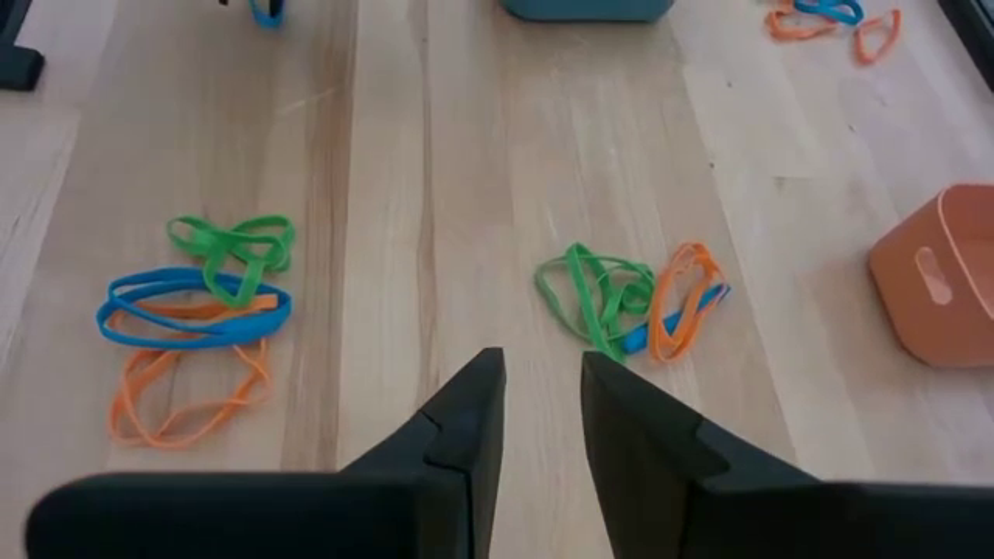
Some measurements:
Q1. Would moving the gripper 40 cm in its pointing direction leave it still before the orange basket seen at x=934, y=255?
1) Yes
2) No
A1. 2) No

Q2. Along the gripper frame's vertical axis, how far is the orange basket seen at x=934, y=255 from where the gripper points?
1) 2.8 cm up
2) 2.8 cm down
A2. 2) 2.8 cm down

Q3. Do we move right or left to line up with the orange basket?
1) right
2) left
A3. 1) right

